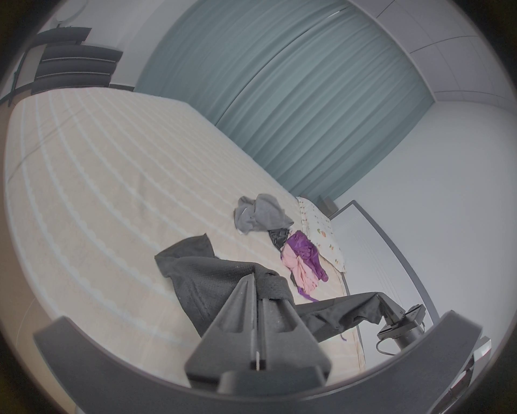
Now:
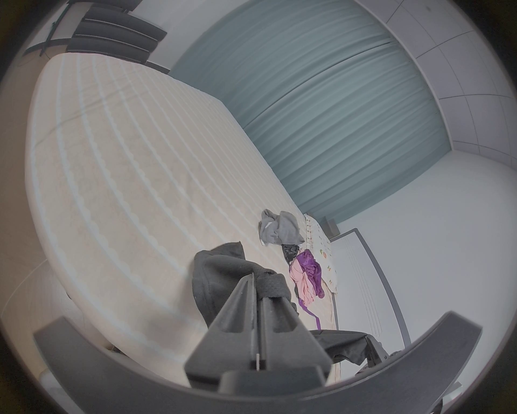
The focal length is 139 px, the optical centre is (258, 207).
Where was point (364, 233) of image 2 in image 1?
[363, 204]
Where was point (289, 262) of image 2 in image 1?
[280, 248]
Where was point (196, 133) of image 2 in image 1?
[153, 134]
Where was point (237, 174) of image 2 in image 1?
[204, 166]
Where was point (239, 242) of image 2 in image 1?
[204, 235]
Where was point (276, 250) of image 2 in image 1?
[261, 238]
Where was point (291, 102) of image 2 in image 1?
[258, 86]
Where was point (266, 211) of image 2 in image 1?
[243, 198]
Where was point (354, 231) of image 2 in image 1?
[352, 204]
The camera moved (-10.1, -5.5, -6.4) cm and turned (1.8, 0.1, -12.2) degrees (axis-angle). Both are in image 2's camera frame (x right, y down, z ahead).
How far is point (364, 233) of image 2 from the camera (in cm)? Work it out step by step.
Match in image 1: (363, 204)
Lens distortion: too large to triangulate
Depth by eye ~ 125.8 cm
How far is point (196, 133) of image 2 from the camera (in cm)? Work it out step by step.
Match in image 1: (153, 134)
Lens distortion: too large to triangulate
Depth by eye ~ 54.0 cm
